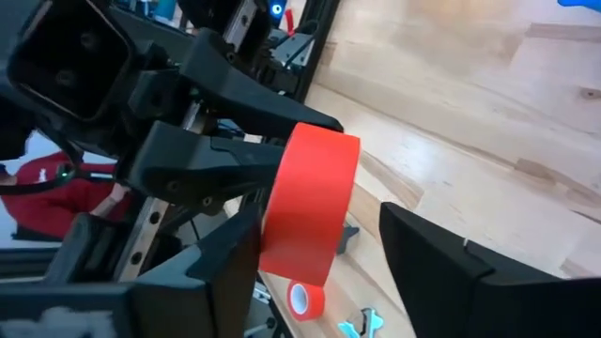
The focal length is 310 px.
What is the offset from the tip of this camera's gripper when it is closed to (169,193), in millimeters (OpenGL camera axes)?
(-68, 7, -26)

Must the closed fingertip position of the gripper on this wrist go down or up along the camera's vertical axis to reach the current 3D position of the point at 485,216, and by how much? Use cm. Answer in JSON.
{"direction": "down", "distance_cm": 2.6}

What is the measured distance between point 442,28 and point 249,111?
298 millimetres

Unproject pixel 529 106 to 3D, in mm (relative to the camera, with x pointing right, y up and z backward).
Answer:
(199, 53, -261)

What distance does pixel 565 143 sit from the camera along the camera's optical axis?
0.782 ft

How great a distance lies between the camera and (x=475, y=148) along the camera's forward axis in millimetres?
293

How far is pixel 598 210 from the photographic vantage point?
0.718ft

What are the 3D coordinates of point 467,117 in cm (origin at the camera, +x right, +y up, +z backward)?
(16.8, 5.0, -30.4)

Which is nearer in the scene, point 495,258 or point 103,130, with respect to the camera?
point 495,258

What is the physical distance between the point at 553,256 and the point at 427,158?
139mm

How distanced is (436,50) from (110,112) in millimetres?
332

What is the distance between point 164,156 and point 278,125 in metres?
0.05

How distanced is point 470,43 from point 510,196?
0.16 m

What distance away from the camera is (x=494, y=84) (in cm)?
28.6

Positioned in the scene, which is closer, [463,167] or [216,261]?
[216,261]

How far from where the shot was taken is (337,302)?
417 millimetres

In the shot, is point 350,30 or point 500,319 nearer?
point 500,319

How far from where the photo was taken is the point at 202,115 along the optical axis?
0.522ft

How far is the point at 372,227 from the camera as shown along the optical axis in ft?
1.26

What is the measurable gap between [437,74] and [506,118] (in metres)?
0.09

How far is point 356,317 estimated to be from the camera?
0.39m

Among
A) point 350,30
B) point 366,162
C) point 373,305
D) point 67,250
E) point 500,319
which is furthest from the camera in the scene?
point 350,30

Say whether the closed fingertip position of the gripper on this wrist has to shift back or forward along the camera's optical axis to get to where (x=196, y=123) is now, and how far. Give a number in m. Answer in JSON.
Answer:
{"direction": "forward", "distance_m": 0.049}

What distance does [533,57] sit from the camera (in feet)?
0.86

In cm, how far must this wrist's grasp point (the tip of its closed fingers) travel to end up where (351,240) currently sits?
31.8

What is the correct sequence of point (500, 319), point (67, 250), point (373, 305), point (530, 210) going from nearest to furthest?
point (500, 319) → point (67, 250) → point (530, 210) → point (373, 305)

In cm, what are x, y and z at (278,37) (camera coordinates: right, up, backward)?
(-3.8, 23.3, -54.0)
